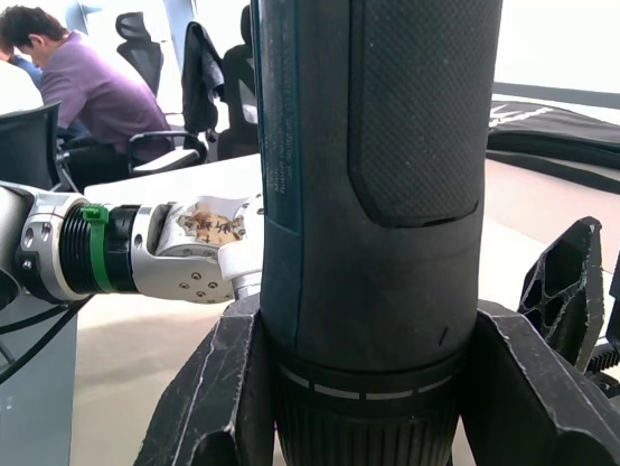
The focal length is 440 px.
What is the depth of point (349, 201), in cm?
6.1
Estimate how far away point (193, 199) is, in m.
0.266
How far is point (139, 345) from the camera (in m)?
0.298
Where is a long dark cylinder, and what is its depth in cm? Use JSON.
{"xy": [374, 78], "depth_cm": 5.7}
